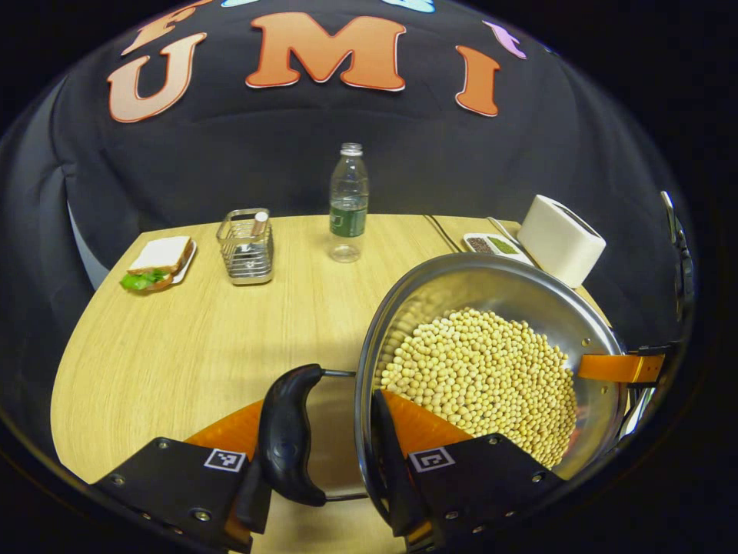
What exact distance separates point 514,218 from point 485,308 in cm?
46.6

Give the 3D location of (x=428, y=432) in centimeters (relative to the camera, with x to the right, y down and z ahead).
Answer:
(3.0, 7.5, 8.4)

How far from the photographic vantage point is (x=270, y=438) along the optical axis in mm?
72

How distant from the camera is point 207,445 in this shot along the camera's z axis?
0.056 m

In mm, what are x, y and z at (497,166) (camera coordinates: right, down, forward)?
(303, -273, 439)

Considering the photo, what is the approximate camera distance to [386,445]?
77 mm

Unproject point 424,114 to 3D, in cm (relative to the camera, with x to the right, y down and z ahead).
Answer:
(13.1, -36.0, 37.2)

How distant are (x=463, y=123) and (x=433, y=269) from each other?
1.412ft

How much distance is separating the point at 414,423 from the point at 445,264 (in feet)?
0.426

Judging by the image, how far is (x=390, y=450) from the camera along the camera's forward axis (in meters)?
0.072

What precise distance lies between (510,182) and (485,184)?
0.070m

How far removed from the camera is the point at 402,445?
7.6cm

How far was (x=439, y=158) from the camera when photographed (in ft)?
1.454

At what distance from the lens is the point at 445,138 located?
1.338 ft

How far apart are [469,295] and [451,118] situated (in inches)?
16.49

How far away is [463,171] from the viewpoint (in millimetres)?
459

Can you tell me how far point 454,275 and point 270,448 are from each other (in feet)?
0.585

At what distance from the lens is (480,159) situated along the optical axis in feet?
1.419
